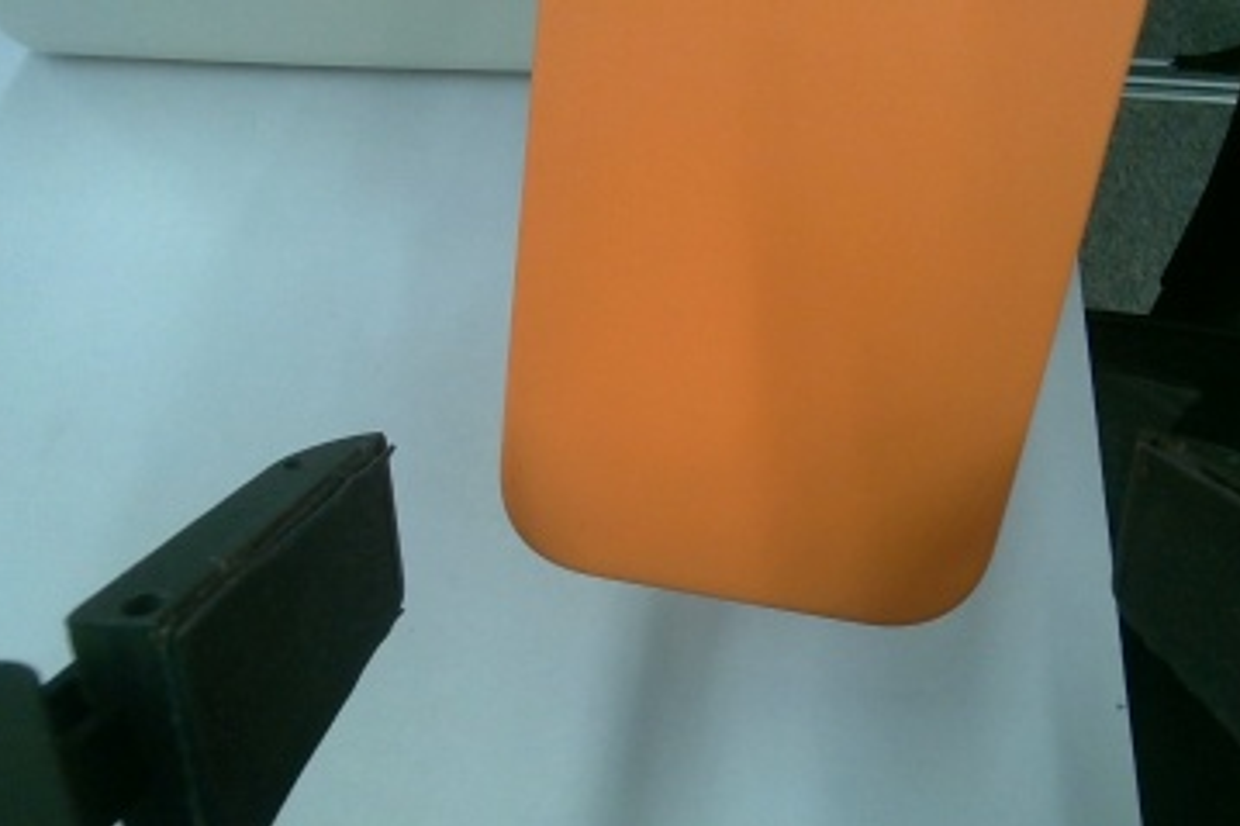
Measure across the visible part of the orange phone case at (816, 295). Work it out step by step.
True size ≈ 6.7 cm
Endpoints: (520, 269), (1053, 316)
Size in pixels = √((1053 - 520)² + (316 - 269)²) = 535 px
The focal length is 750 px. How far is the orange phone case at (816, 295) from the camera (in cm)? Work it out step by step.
Distance = focal length × true size / size in pixels = 750 × 6.7 / 535 = 9.4 cm
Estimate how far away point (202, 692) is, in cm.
6.2
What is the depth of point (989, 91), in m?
0.085
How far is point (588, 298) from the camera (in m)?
0.096
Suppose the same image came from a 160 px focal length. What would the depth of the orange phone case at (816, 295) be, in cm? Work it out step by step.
Distance = focal length × true size / size in pixels = 160 × 6.7 / 535 = 2.0 cm
